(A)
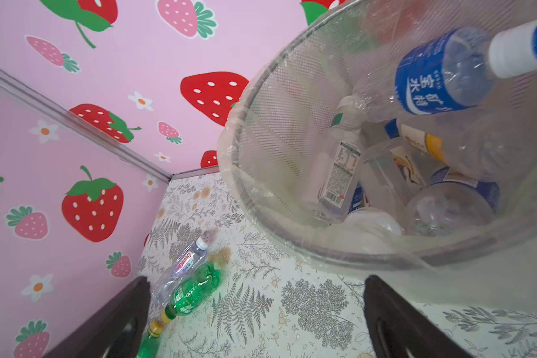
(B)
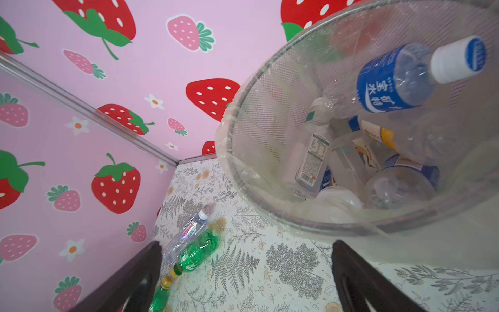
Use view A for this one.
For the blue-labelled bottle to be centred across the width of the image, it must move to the left.
